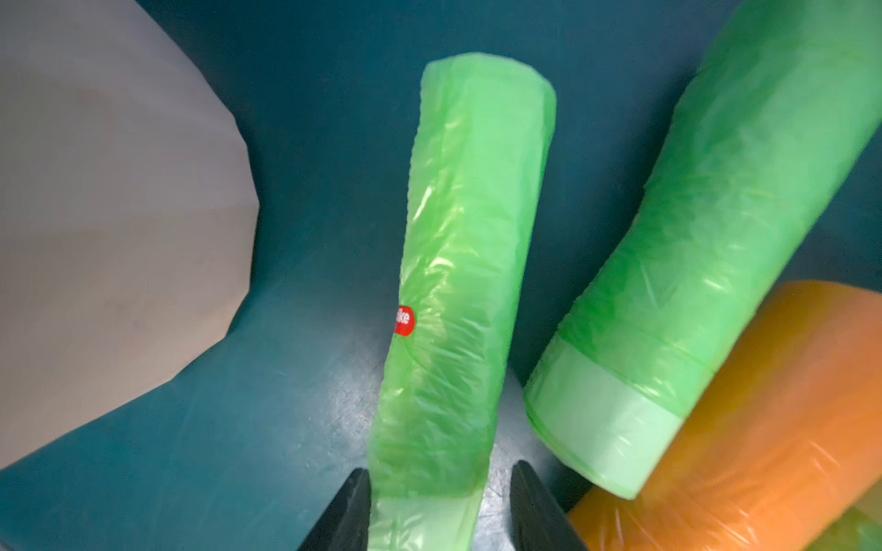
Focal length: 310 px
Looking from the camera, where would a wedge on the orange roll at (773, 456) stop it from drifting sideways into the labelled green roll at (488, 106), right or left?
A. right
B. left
B
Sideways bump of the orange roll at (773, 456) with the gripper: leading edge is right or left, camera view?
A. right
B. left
A
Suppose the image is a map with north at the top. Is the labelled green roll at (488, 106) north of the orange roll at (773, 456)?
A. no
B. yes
B
